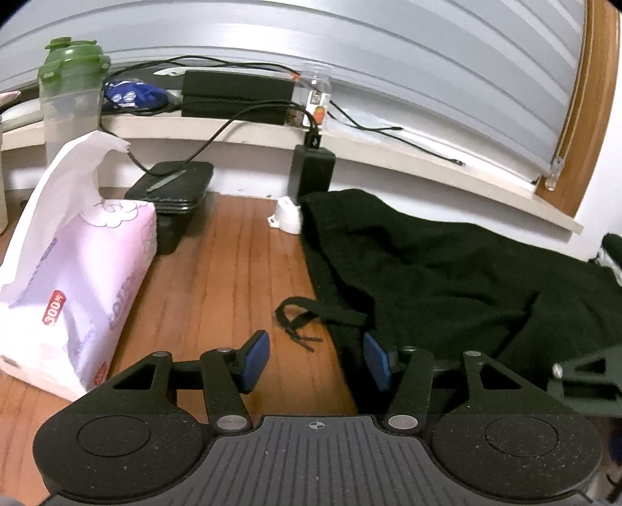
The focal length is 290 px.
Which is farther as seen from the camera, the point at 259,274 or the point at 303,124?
the point at 303,124

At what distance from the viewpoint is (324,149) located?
31.7cm

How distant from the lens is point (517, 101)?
0.43m

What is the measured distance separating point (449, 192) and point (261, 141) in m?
0.32

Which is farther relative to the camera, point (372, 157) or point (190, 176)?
point (372, 157)

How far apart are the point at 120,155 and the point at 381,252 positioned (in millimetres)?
353

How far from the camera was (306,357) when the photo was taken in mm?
200

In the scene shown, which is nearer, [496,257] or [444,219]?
[496,257]

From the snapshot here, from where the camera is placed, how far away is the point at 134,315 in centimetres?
18.4

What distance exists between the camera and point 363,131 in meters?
0.37

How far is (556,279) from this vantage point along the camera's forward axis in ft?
1.32

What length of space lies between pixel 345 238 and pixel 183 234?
0.548 ft

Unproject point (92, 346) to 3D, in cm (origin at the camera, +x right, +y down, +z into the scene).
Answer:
(-12.0, 4.2, 11.6)

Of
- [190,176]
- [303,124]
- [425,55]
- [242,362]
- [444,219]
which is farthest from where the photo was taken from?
[444,219]

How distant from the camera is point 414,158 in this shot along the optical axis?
0.36 m

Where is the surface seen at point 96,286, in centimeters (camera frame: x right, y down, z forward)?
(-12.9, 1.1, 13.3)

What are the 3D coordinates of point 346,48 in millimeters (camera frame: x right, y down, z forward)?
(41, -326, 346)

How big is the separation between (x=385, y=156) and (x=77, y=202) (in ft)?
1.12

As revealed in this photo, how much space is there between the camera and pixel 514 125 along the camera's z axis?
45.7 cm

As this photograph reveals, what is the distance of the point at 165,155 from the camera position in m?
0.32

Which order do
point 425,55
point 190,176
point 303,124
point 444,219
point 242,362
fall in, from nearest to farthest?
point 242,362
point 190,176
point 303,124
point 425,55
point 444,219

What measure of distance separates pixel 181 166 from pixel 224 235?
0.295ft

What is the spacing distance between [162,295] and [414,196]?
15.34 inches
